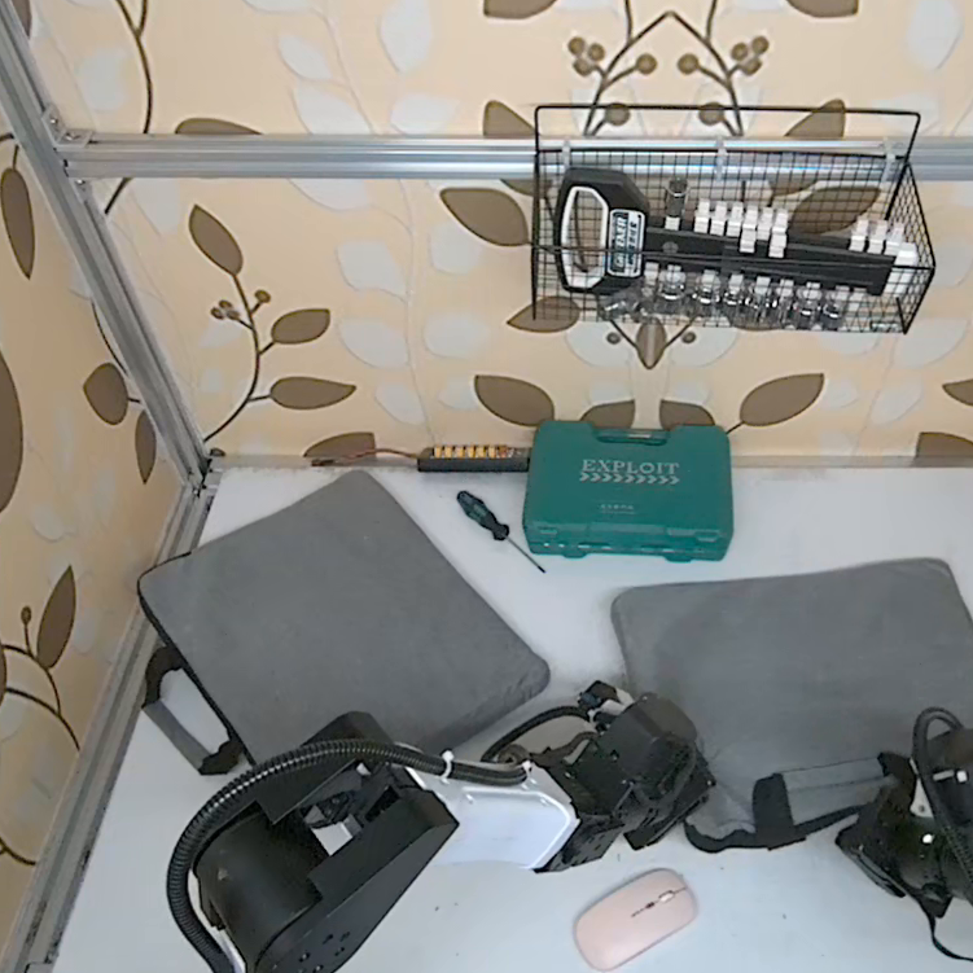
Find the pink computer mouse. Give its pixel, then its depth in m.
(634, 911), 0.852 m
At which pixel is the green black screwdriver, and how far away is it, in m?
(468, 500), 1.175 m
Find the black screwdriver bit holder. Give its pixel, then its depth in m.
(435, 455), 1.224 m
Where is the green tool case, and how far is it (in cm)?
(597, 491), 115.2 cm
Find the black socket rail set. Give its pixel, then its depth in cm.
(601, 228), 86.0 cm
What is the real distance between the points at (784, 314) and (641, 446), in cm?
32.0
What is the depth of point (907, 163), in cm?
91.9
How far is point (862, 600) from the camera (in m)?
1.070
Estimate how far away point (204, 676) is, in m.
0.986
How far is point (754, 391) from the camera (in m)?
1.186
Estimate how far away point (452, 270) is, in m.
1.049
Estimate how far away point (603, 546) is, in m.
1.113
